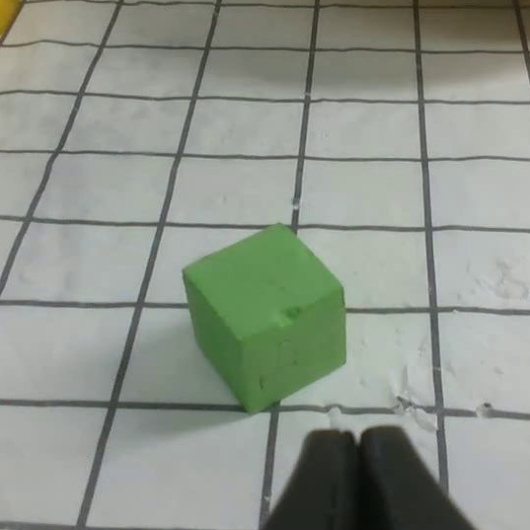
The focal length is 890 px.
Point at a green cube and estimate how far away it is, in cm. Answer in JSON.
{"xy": [266, 314], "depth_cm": 24.5}
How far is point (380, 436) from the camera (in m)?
0.112
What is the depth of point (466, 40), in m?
0.417
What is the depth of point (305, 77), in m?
0.397
